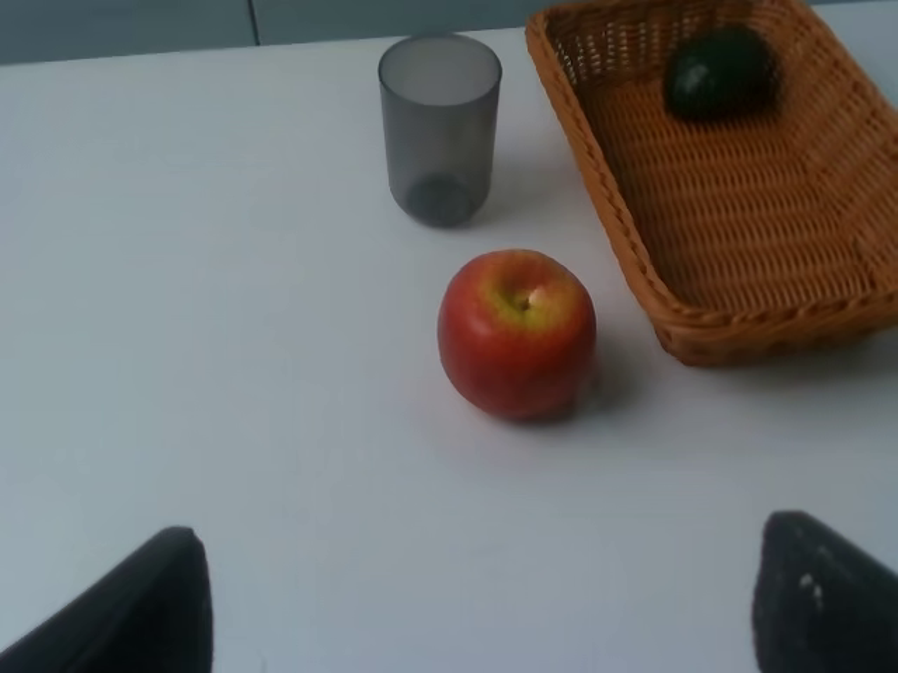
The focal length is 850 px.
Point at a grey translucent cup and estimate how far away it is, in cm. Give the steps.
Pixel: (439, 131)
Opposite edges: (439, 34), (439, 227)
Size in pixels = 227 − 34 = 193 px
True size ≈ 10.9 cm
Distance from the camera = focal length × true size / size in pixels = 850 × 10.9 / 193 = 48.0 cm
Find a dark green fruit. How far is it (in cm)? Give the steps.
Pixel: (720, 70)
Opposite edges: (711, 29), (727, 119)
Size in pixels = √((727 − 711)² + (119 − 29)²) = 91 px
True size ≈ 5.9 cm
Distance from the camera = focal length × true size / size in pixels = 850 × 5.9 / 91 = 55.1 cm
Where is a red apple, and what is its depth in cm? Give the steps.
Pixel: (517, 335)
Opposite edges: (517, 250), (517, 421)
Size in pixels = 421 − 250 = 171 px
True size ≈ 8.4 cm
Distance from the camera = focal length × true size / size in pixels = 850 × 8.4 / 171 = 41.8 cm
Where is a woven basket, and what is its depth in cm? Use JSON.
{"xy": [731, 327], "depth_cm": 39.1}
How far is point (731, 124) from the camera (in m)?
0.564
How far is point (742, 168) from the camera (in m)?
0.538
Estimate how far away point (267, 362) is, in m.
0.449
